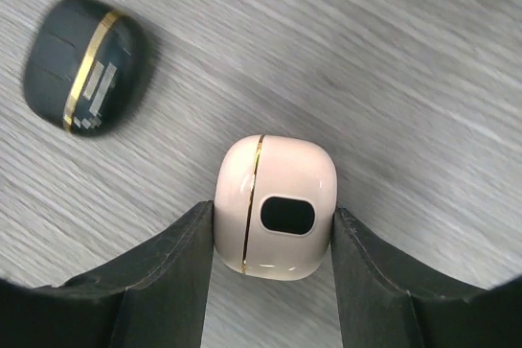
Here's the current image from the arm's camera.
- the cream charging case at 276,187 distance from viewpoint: 13.1 cm
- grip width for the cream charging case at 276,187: 4.3 cm
